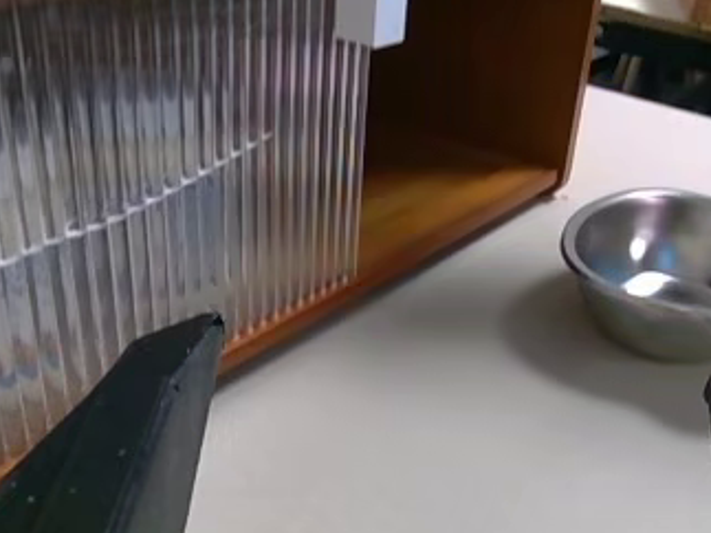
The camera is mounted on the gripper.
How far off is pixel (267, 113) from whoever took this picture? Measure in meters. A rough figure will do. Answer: ~0.32 meters
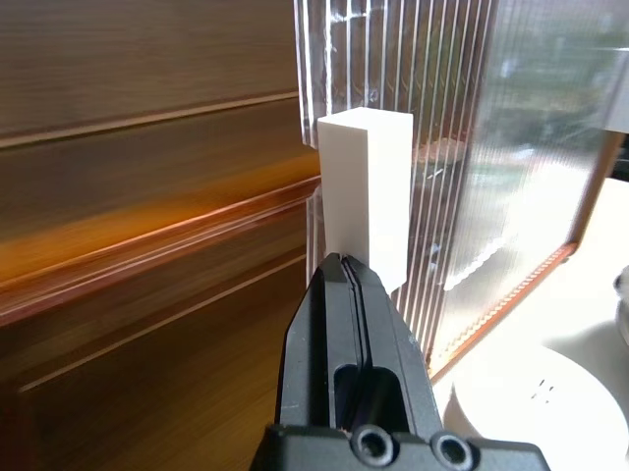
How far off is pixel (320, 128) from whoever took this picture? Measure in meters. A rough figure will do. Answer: ~0.10 meters
